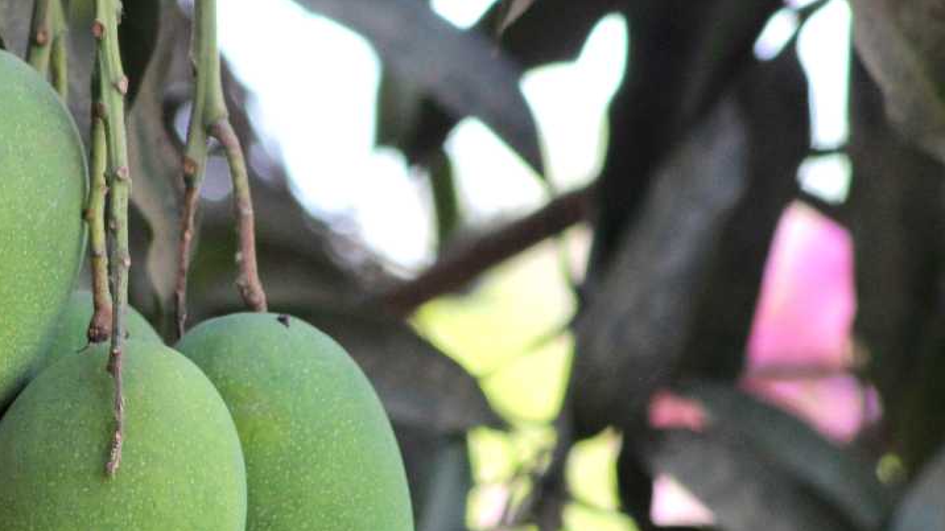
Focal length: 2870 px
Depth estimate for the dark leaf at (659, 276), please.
Around 1102 mm.
